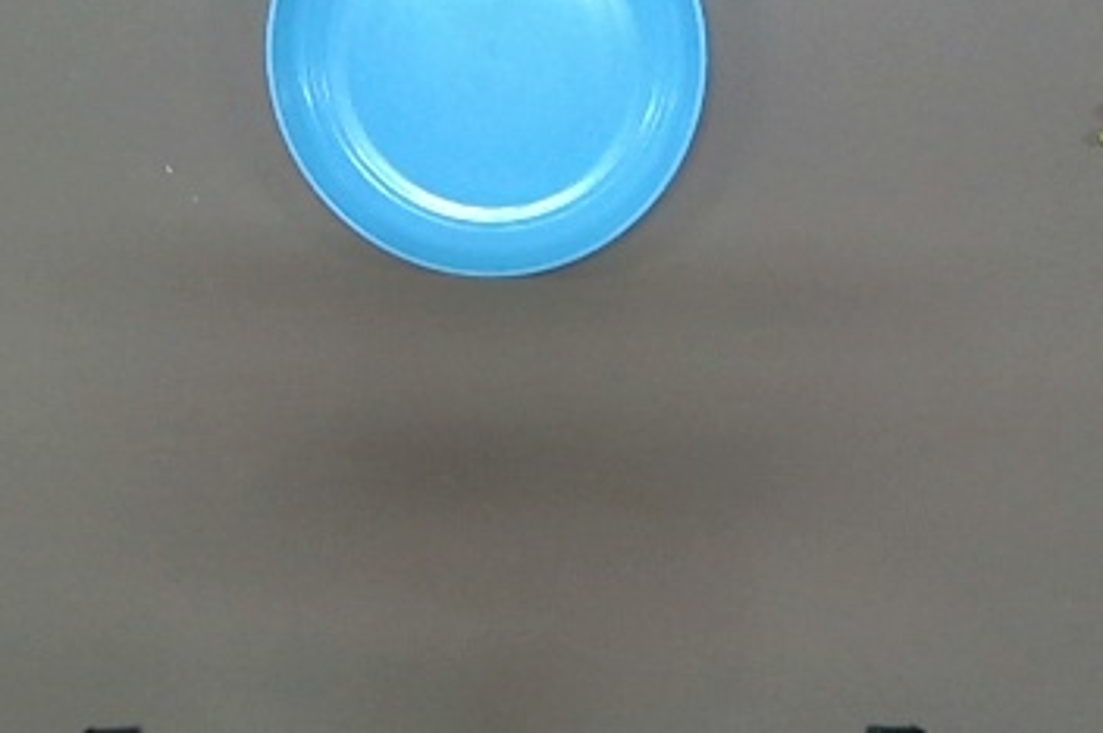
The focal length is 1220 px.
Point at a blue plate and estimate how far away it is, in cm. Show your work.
Pixel: (487, 48)
Endpoints: (267, 54), (706, 54)
Size in pixels = 706 - 267 = 439 px
Physical size ≈ 19.7 cm
Distance from the camera = focal length * physical size / size in pixels = 1220 * 19.7 / 439 = 54.7 cm
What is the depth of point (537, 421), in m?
0.611
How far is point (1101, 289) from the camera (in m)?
0.597
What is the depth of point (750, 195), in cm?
58.4
